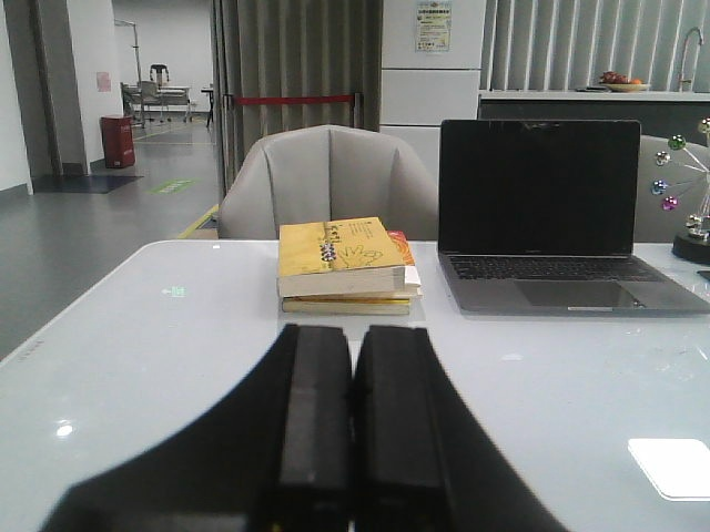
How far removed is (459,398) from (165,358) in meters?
0.507

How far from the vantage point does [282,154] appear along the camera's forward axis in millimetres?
1169

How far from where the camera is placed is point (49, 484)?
1.236ft

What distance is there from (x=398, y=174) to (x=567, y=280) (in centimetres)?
52.1

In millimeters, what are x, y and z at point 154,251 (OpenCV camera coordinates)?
(-320, 15, 868)

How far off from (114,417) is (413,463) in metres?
0.447

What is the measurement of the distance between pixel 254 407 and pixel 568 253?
82.9cm

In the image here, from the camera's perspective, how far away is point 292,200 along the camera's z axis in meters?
1.173

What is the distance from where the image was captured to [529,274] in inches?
29.51

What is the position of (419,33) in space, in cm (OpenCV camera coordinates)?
(36.5, -118.7, 312.3)

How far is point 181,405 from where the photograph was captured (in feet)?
1.539

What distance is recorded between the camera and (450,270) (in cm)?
76.2

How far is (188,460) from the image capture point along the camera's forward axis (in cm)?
6.9

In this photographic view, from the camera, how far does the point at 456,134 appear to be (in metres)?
0.812

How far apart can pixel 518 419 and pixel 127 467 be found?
1.433 feet

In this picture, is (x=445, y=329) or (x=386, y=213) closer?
(x=445, y=329)

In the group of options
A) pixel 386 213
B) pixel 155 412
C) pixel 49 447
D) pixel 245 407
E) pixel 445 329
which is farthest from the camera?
pixel 386 213

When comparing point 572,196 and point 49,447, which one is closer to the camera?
point 49,447

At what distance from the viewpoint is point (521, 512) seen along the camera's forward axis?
6.7 centimetres

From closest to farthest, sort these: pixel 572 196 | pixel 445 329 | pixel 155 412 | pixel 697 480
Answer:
pixel 697 480, pixel 155 412, pixel 445 329, pixel 572 196

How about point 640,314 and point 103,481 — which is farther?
point 640,314

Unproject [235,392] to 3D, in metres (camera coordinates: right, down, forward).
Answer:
(-0.019, 0.025, 0.088)

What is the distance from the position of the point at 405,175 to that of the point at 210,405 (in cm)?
78.3
